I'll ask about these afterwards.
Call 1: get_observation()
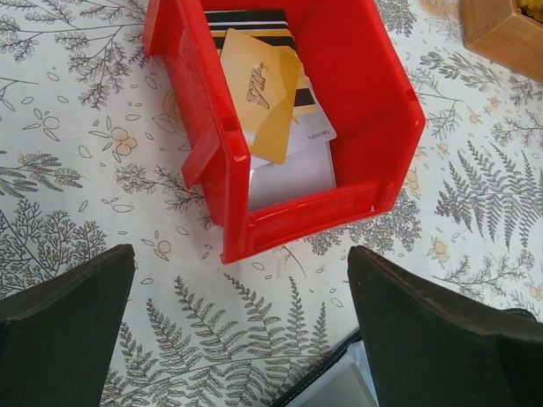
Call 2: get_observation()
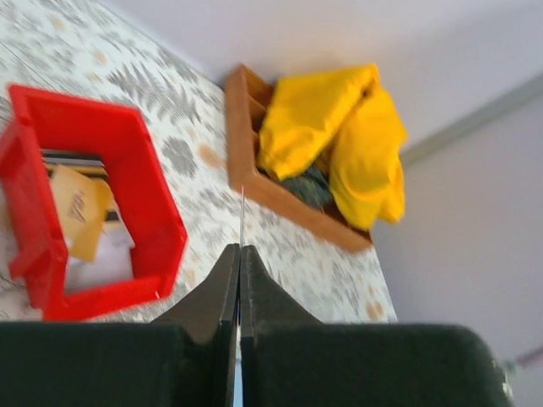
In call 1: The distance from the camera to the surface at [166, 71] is 23.9 cm.
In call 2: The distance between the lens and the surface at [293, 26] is 62.7 cm.
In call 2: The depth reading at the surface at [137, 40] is 55.2 cm.
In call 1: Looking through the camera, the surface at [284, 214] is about 20.3 cm away.
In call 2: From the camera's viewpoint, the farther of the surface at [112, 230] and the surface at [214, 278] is the surface at [112, 230].
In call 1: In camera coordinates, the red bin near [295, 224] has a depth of 21.2 cm.
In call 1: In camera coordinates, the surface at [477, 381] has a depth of 7.0 cm.
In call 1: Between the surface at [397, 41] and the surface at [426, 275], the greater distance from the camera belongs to the surface at [397, 41].
